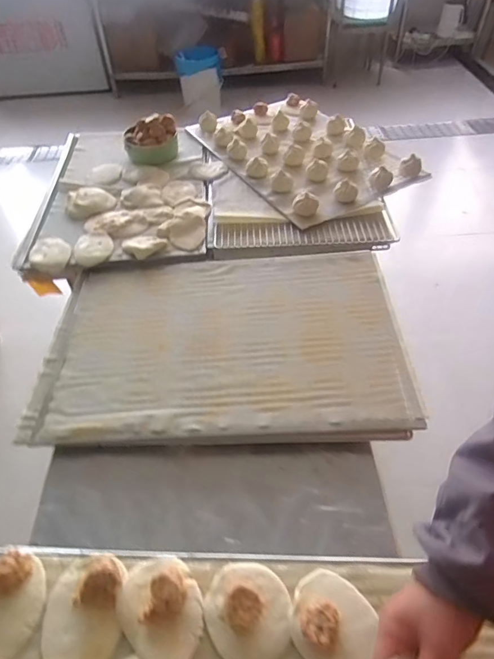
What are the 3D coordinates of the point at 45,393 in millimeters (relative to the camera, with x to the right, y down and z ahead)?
(-336, 106, 721)

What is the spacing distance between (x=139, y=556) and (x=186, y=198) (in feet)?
2.567

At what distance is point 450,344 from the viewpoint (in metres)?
1.777

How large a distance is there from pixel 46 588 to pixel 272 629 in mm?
260

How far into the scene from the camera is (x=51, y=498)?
0.633 m

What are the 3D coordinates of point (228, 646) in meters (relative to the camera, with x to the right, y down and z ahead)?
(-0.020, 0.334, 0.470)

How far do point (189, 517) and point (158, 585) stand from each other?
135mm

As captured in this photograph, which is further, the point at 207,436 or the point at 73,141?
the point at 73,141

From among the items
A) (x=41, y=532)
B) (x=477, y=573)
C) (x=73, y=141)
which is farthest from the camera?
(x=73, y=141)

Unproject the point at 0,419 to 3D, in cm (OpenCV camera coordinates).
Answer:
(-95.9, 34.8, 168.8)

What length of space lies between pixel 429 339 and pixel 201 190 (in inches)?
46.32

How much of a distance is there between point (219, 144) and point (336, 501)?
3.227 ft

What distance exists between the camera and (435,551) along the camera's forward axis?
35.4 cm

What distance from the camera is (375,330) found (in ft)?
2.524

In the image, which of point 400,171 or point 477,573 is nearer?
point 477,573

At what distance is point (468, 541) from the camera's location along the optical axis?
13.58 inches

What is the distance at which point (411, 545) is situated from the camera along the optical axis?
55.0 cm

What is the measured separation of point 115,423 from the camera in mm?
671

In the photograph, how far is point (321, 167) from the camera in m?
1.065

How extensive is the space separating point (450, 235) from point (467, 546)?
2134 mm

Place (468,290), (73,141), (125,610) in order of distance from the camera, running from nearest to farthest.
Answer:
(125,610) → (73,141) → (468,290)

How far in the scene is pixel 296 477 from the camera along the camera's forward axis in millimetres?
646
